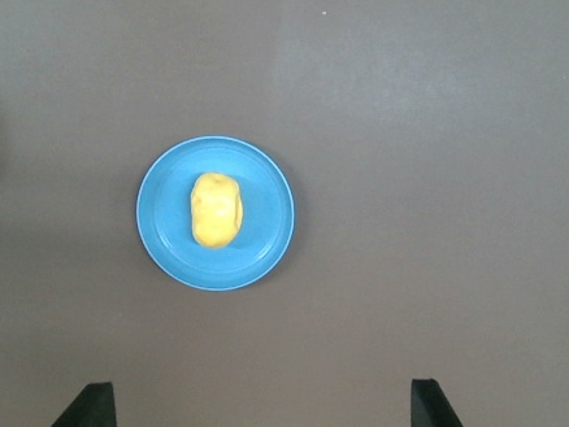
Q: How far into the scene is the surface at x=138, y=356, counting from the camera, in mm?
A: Approximately 703 mm.
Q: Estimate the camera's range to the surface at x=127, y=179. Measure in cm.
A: Roughly 65.9 cm.
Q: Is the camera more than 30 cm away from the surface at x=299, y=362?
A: yes
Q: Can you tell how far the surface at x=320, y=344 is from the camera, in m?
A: Its depth is about 0.697 m.
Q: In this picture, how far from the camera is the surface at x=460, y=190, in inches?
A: Around 25.7 in.
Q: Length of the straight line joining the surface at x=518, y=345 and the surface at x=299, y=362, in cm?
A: I get 30.7 cm.
